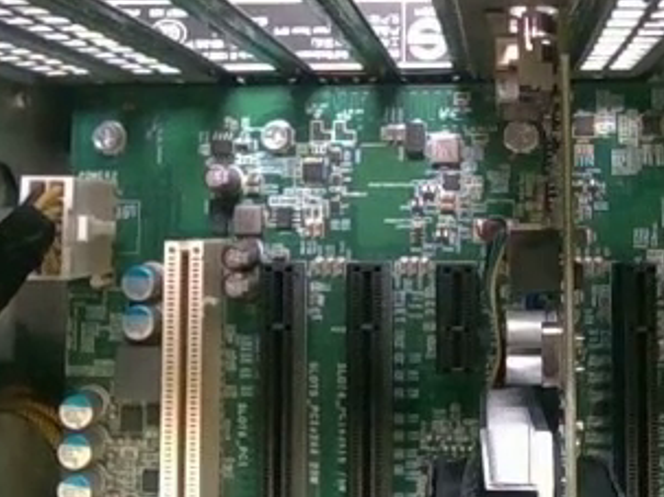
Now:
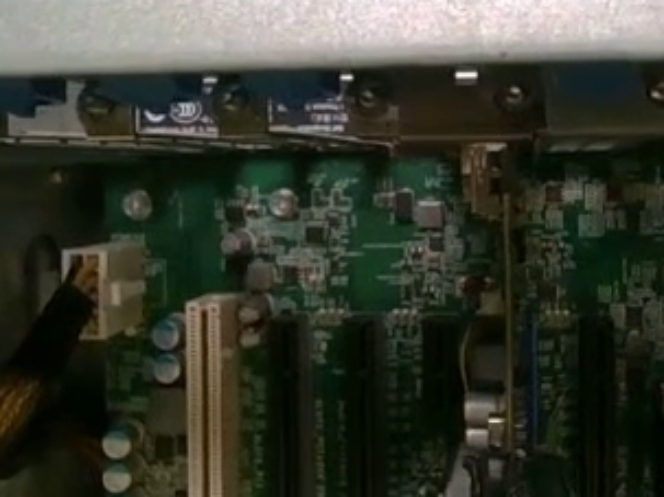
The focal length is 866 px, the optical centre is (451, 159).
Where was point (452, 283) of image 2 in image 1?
[469, 227]
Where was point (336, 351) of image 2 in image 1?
[335, 305]
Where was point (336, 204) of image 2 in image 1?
[338, 138]
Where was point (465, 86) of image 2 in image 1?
out of view
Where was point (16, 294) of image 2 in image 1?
out of view
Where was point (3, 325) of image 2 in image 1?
out of view
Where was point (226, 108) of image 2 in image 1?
out of view
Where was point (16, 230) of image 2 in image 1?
out of view
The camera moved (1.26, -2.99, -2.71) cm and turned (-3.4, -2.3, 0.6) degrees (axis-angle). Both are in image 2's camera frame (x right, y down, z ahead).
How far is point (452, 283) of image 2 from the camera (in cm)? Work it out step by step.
Match in image 1: (469, 227)
Lens distortion: small
Without the rotation = (469, 227) rotated by (3.4, 2.3, -0.6) degrees = (504, 175)
Parallax in y = 175 - 283 = -108 px
Pixels from centre = 175 - 159 = 16 px
Depth = (focal length * move down - pixels from centre * move ahead) / parallax = (866 * (-2.99) - 16 * (-2.71)) / (-108) = (-2589.34 - (-43.36)) / (-108) = -2545.98 / (-108) = 23.6 cm
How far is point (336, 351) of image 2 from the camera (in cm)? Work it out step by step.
Match in image 1: (335, 305)
Lens distortion: small
Without the rotation = (335, 305) rotated by (3.4, 2.3, -0.6) degrees = (372, 253)
Parallax in y = 253 - 351 = -98 px
Pixels from centre = 253 - 159 = 94 px
Depth = (focal length * move down - pixels from centre * move ahead) / parallax = (866 * (-2.99) - 94 * (-2.71)) / (-98) = (-2589.34 - (-254.74)) / (-98) = -2334.6 / (-98) = 23.8 cm
